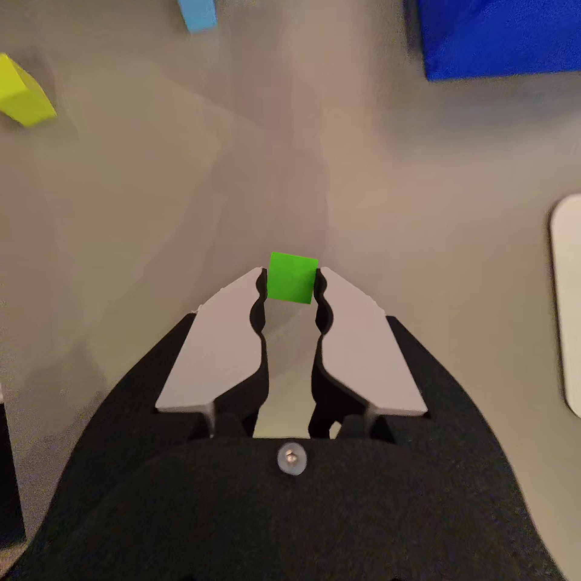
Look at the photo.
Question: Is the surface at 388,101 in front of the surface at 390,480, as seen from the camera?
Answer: No

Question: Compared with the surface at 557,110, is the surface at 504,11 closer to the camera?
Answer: Yes

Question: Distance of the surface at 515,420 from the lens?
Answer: 0.242 meters

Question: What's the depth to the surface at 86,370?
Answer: 0.198 meters

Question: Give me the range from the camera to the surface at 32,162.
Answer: 0.190 meters

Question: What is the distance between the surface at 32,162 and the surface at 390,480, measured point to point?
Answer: 0.296 meters

